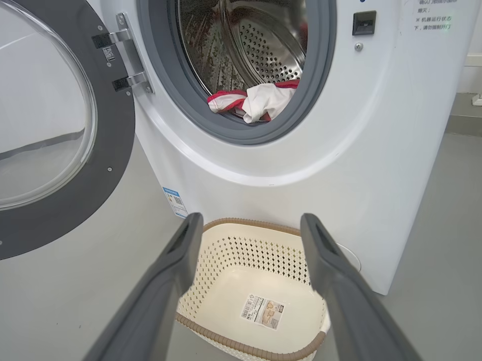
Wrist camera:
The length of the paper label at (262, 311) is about 8.3 cm.
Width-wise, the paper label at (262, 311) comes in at 5.3 cm.
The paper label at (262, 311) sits 52.7 cm from the camera.
